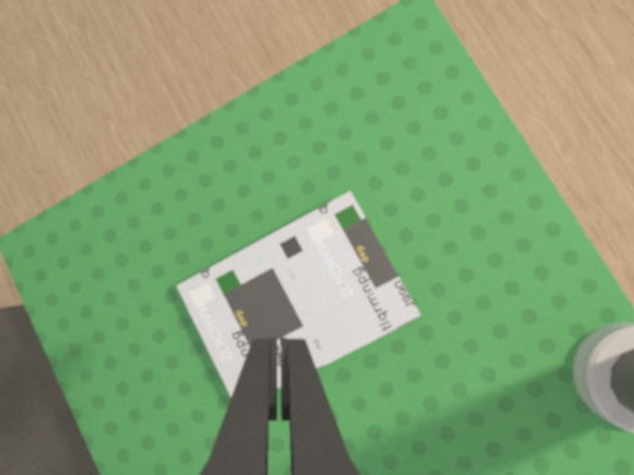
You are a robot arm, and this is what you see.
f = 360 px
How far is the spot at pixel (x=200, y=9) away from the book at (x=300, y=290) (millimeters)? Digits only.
1239
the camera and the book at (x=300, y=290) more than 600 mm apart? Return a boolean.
False
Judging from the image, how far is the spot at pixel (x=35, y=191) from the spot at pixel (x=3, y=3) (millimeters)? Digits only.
707
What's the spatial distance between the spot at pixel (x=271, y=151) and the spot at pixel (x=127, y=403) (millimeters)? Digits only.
297
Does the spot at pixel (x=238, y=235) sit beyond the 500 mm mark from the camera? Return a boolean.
False
